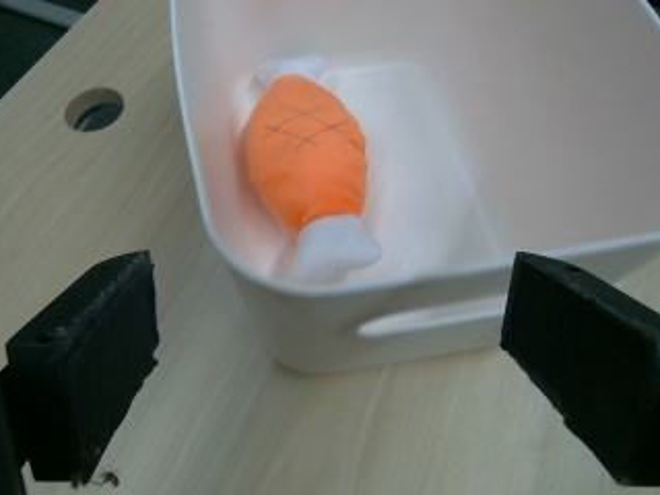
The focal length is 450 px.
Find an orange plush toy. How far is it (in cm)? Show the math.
Pixel: (308, 163)
Edges: (248, 179), (365, 163)
Apparent size = √((365 − 248)² + (179 − 163)²) = 118 px
True size ≈ 7.3 cm
Distance from the camera = focal length × true size / apparent size = 450 × 7.3 / 118 = 27.8 cm
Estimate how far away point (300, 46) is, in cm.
35.3
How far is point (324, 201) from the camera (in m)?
0.259
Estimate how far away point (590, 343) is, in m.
0.075
